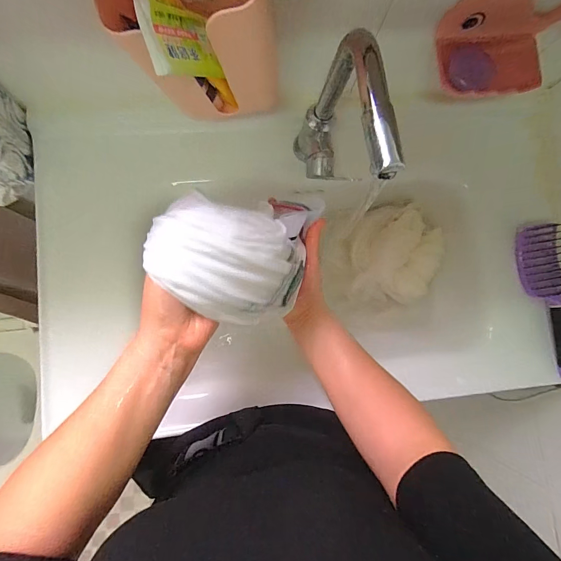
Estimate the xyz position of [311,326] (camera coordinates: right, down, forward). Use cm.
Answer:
(3.8, 5.8, 42.2)

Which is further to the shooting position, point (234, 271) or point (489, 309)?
point (489, 309)

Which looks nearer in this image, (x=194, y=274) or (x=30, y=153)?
(x=194, y=274)

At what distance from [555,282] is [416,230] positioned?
0.23 meters

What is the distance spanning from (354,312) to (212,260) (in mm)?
396

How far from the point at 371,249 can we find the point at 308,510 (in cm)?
39.6

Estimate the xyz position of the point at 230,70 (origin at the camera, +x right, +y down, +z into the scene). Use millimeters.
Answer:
(-55, -231, 376)

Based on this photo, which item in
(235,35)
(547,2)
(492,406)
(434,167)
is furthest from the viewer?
(492,406)

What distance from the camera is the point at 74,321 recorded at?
0.50m

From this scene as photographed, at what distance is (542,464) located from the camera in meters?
0.68

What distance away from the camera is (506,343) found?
1.800ft

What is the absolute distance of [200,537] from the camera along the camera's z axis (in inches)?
11.66

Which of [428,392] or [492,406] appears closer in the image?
[428,392]

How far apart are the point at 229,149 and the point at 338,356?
37.3cm

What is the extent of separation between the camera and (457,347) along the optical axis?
22.72 inches

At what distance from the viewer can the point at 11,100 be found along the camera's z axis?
1.492 feet

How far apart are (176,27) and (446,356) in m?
0.58

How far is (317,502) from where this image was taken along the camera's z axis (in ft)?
1.11

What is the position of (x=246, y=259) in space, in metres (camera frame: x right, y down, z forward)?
(-0.029, -0.018, 0.291)

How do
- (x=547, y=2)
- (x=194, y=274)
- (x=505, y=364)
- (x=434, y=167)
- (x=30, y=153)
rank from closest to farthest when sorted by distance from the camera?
(x=194, y=274), (x=547, y=2), (x=30, y=153), (x=505, y=364), (x=434, y=167)

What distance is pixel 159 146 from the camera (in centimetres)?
53.0

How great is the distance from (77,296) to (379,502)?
1.557 feet

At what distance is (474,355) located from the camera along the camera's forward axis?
1.848 feet
